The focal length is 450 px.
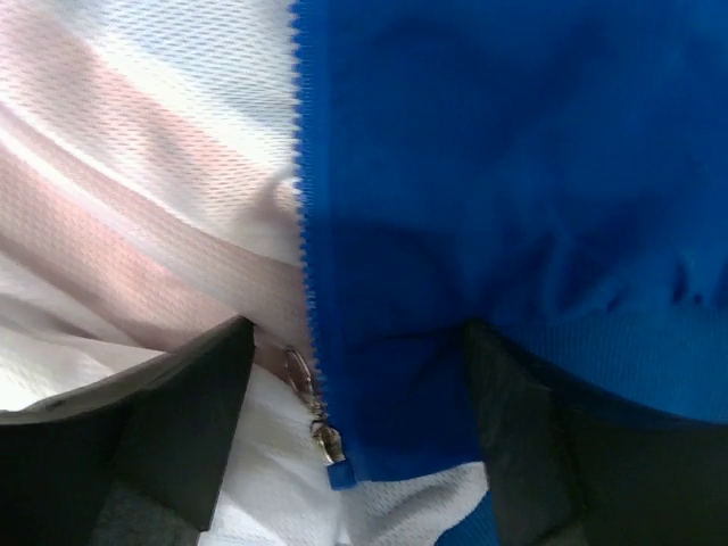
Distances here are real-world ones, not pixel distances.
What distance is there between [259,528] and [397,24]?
0.15m

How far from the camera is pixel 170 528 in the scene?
91 mm

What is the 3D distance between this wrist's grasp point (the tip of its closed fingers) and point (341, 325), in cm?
1.6

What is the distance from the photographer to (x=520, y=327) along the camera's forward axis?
0.466ft

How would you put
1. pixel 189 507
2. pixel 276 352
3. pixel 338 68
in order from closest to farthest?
pixel 189 507 < pixel 338 68 < pixel 276 352

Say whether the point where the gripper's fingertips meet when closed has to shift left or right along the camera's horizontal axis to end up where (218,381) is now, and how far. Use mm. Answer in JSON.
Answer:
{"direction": "left", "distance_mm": 35}

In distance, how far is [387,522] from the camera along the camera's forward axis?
0.14 meters

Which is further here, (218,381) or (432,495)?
(432,495)

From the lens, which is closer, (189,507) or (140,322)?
(189,507)

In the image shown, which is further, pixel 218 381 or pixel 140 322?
pixel 140 322

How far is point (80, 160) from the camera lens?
0.12 metres

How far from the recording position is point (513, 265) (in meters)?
0.13

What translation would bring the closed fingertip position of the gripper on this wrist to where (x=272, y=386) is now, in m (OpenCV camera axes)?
(-0.026, 0.018, -0.007)

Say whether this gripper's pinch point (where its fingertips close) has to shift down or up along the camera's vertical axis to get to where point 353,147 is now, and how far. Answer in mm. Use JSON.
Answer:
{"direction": "up", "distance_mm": 53}

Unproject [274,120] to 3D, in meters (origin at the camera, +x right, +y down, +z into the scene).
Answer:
(-0.029, -0.043, 0.128)

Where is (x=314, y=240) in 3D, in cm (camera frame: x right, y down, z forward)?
(-1.7, -0.8, 12.7)

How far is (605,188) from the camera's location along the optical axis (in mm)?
135

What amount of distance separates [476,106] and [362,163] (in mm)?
36

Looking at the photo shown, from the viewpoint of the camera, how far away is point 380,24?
119mm

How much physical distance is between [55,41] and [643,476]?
0.16 m

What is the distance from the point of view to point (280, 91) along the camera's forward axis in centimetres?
12.7

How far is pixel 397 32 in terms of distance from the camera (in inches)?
4.71

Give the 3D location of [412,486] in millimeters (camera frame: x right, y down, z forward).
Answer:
(12, 67, 138)

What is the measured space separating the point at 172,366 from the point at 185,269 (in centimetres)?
4.8

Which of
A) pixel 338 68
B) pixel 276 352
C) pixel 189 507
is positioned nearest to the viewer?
pixel 189 507

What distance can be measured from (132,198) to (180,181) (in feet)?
0.05

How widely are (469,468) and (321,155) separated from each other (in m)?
0.10
